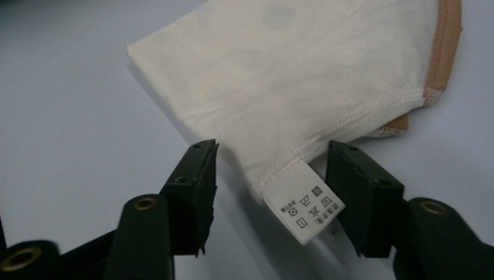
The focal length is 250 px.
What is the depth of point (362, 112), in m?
0.11
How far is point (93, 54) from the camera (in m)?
0.18
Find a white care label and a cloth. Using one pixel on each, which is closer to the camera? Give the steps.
White care label: at (304, 203), depth ≈ 7.3 cm
Cloth: at (286, 75), depth ≈ 12.9 cm
Comparison: 7.3 < 12.9
Answer: white care label
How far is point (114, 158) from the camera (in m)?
0.14
